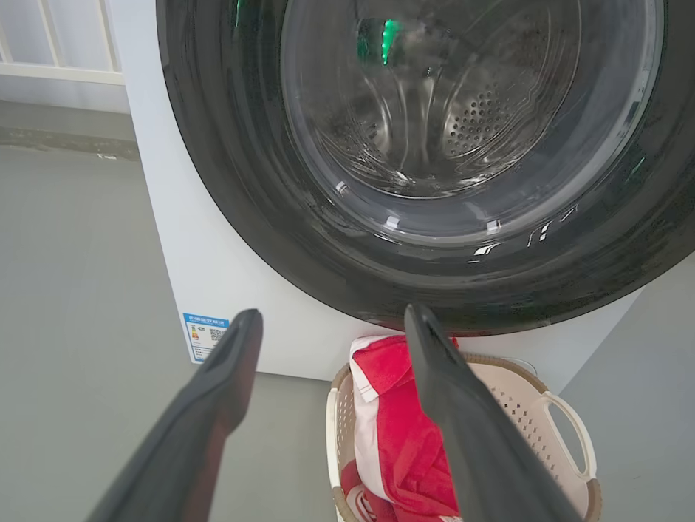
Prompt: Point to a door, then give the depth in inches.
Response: 462,292, 15.1 in

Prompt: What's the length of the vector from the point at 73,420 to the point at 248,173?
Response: My estimate is 17.6 in.

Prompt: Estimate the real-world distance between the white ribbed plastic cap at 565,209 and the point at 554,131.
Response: I can't find the white ribbed plastic cap in this picture.

